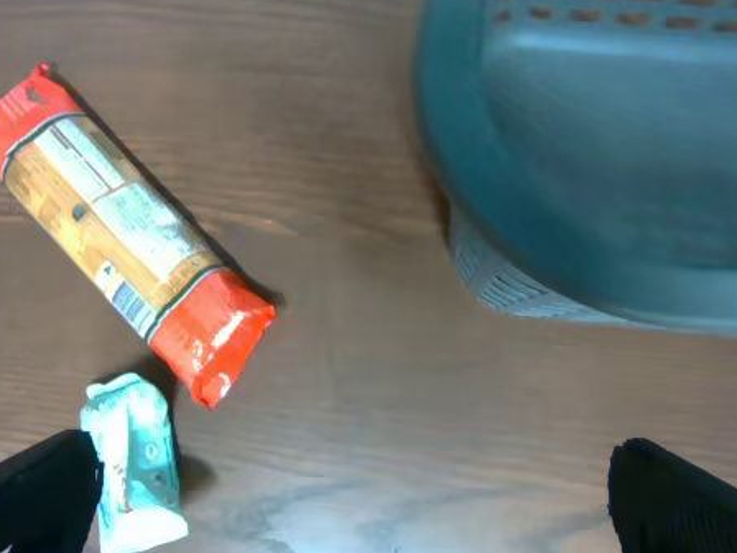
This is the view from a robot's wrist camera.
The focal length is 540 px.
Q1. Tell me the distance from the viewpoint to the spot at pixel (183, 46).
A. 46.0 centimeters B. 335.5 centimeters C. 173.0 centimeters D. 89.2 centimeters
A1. A. 46.0 centimeters

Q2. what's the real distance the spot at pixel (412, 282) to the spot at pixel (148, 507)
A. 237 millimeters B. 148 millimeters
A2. A. 237 millimeters

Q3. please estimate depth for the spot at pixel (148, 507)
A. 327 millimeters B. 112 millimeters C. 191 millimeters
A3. A. 327 millimeters

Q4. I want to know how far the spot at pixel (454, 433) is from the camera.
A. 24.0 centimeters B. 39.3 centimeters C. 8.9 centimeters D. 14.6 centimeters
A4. B. 39.3 centimeters

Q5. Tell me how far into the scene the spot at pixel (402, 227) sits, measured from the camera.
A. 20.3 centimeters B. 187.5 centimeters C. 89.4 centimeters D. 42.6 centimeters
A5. D. 42.6 centimeters

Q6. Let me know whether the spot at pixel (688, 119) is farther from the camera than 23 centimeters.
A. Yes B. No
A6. A. Yes

